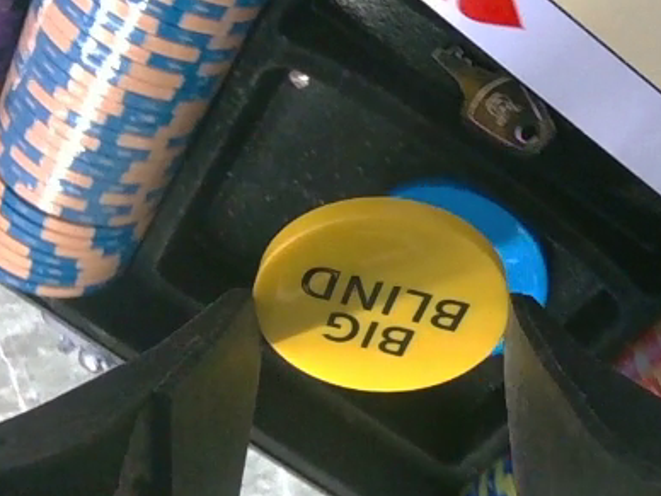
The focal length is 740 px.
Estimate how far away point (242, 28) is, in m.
0.143
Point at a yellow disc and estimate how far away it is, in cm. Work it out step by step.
Location: (379, 292)
Opposite edges: (254, 294), (506, 294)
Apparent size = 506 − 254 = 252 px
Real size ≈ 4.8 cm
Depth = focal length × real size ÷ apparent size = 740 × 4.8 ÷ 252 = 14.1 cm
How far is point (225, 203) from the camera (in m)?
0.193
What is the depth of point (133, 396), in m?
0.089
